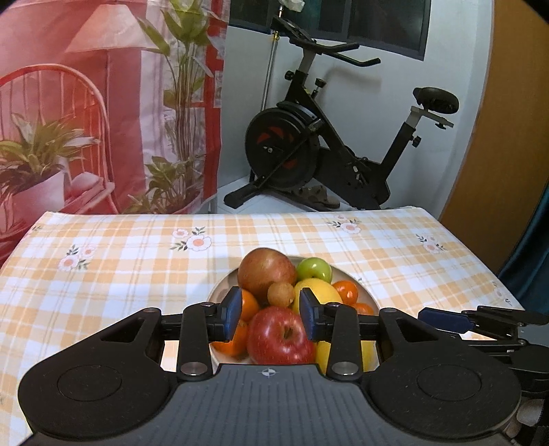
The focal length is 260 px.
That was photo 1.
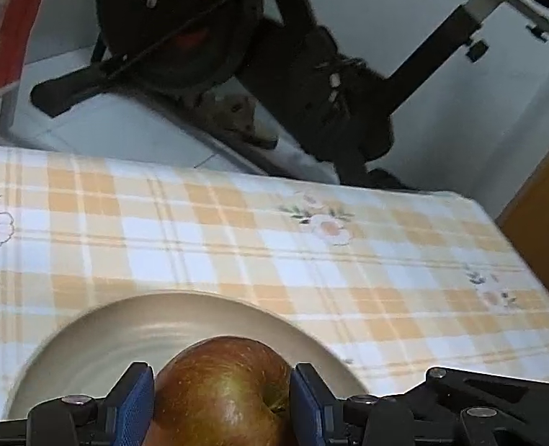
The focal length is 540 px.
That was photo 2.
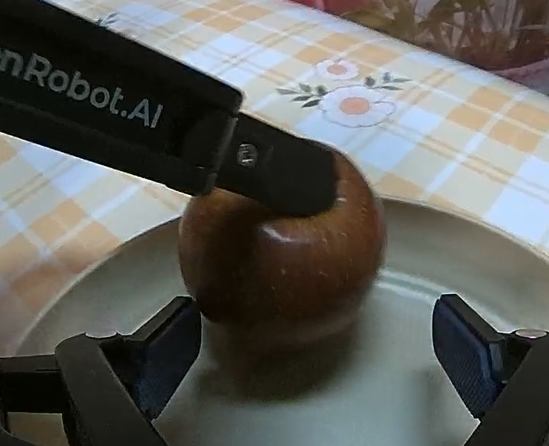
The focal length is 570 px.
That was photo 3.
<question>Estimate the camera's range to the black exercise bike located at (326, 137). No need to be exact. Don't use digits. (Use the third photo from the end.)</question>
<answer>Forty-six inches</answer>
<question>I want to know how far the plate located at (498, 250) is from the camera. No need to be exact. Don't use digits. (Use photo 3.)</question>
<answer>Seven inches</answer>
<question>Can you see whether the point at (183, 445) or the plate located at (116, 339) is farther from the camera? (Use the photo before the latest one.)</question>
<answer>The plate located at (116, 339)</answer>
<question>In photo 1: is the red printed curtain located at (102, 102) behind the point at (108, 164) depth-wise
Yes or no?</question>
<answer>No</answer>
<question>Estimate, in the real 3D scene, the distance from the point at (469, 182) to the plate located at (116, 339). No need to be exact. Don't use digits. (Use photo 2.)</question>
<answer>Fifty-two inches</answer>
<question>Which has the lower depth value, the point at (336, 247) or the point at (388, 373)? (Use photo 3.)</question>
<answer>The point at (336, 247)</answer>
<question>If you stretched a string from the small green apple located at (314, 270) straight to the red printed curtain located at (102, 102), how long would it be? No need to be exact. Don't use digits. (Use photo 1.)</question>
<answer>Twenty-three inches</answer>
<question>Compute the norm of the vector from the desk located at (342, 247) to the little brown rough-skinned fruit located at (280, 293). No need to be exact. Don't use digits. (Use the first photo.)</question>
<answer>Eight inches</answer>
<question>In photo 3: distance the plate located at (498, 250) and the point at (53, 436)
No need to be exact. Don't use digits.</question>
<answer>Six inches</answer>
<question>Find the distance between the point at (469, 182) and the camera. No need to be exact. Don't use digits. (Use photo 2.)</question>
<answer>Fifty-six inches</answer>
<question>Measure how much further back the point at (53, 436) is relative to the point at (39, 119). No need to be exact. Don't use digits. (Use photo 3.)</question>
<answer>Three inches</answer>
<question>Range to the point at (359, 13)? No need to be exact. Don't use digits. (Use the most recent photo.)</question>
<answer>Twenty-seven inches</answer>
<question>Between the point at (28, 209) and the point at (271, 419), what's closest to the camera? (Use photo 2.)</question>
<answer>The point at (271, 419)</answer>
